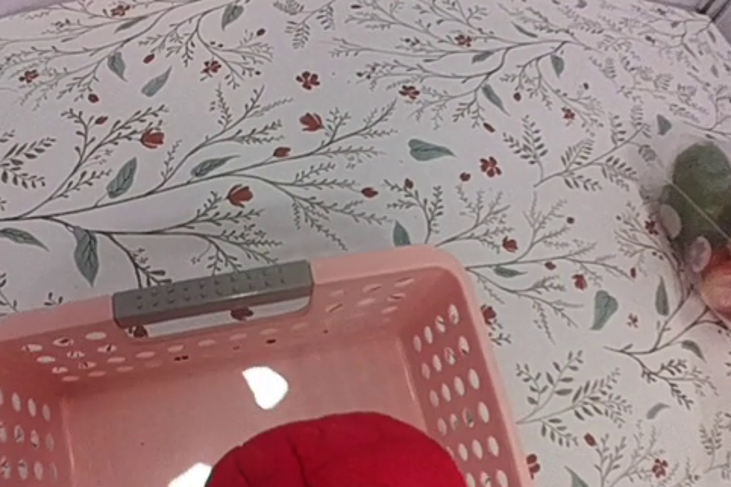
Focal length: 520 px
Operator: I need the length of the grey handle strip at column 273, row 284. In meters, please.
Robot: about 0.079 meters
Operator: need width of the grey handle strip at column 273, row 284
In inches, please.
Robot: about 0.6 inches
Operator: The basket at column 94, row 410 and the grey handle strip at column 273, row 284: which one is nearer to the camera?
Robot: the grey handle strip
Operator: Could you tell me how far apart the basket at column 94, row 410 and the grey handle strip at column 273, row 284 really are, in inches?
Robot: about 5.1 inches
